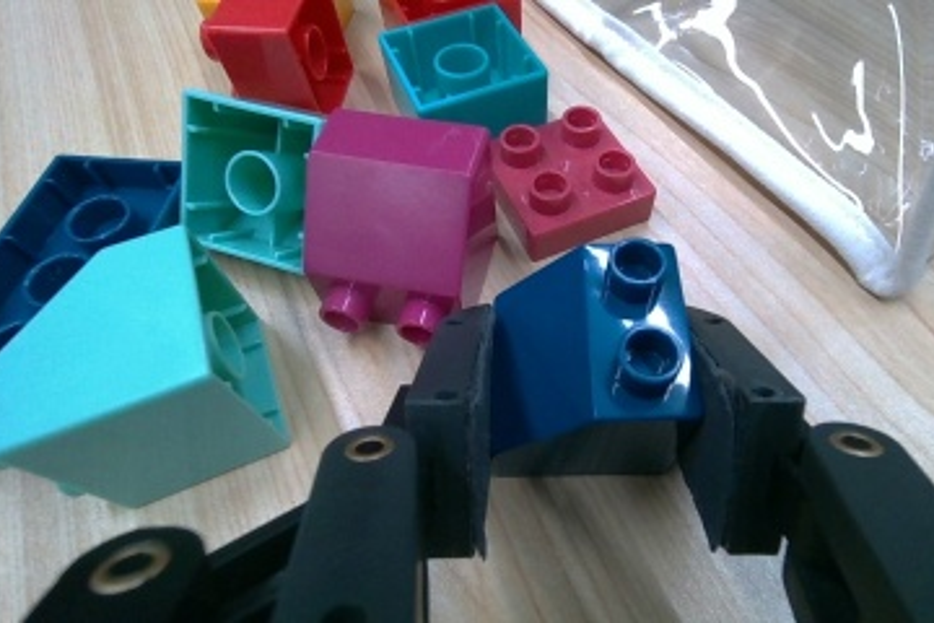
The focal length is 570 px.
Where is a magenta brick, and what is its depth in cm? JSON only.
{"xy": [398, 188], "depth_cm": 10.2}
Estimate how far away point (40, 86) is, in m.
0.162
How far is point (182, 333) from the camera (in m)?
0.084
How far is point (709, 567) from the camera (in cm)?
9.6
